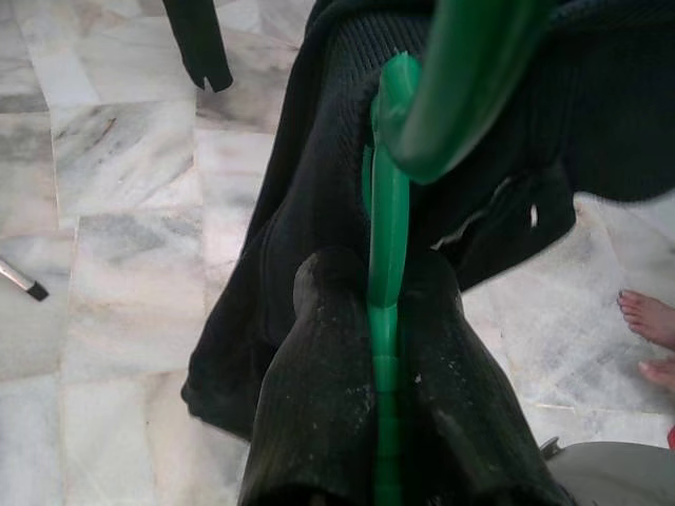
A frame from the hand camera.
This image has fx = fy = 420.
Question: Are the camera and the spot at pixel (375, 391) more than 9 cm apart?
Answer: no

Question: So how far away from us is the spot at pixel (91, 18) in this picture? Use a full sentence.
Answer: From where the picture was taken, the spot at pixel (91, 18) is about 115.1 cm away.

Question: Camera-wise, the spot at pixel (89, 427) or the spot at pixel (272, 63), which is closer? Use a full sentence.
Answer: When the spot at pixel (89, 427) and the spot at pixel (272, 63) are compared by distance to the camera, the closer is the spot at pixel (89, 427).

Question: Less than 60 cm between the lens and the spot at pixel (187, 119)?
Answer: no

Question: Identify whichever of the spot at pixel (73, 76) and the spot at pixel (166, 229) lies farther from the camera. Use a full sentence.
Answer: In this photo, of the spot at pixel (73, 76) and the spot at pixel (166, 229), the more distant one is the spot at pixel (73, 76).

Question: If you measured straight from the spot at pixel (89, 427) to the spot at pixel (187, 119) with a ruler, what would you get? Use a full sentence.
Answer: Between the spot at pixel (89, 427) and the spot at pixel (187, 119), the distance is 69.9 cm.

